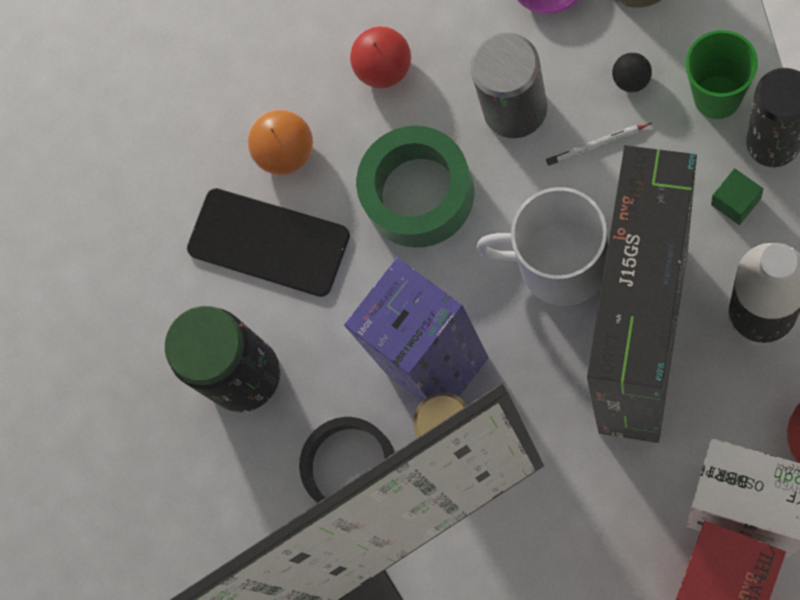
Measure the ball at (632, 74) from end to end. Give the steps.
Real size ≈ 3.9 cm
Edge pixels: (632, 52), (632, 92)
Apparent size = 92 − 52 = 40 px
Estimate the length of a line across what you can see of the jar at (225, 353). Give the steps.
Real size ≈ 7.4 cm
Edge pixels: (198, 391), (246, 326)
Apparent size = √((246 − 198)² + (391 − 326)²) = 81 px
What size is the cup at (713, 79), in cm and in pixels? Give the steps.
Real size ≈ 8.6 cm
Edge pixels: (698, 110), (736, 33)
Apparent size = √((736 − 698)² + (110 − 33)²) = 86 px
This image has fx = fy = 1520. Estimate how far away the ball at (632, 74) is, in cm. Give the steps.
Distance = focal length × real size / apparent size = 1520 × 3.9 / 40 = 148.2 cm
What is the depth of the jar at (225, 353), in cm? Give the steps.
Distance = focal length × real size / apparent size = 1520 × 7.4 / 81 = 138.9 cm
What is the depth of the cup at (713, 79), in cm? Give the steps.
Distance = focal length × real size / apparent size = 1520 × 8.6 / 86 = 152.0 cm
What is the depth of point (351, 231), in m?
1.545
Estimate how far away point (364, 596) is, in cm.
144.5
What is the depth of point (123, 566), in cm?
150.0
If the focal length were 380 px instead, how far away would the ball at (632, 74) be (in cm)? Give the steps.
Distance = focal length × real size / apparent size = 380 × 3.9 / 40 = 37.0 cm
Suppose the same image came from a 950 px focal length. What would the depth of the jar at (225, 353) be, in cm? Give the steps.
Distance = focal length × real size / apparent size = 950 × 7.4 / 81 = 86.8 cm
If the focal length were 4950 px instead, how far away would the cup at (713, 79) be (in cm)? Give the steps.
Distance = focal length × real size / apparent size = 4950 × 8.6 / 86 = 495.0 cm
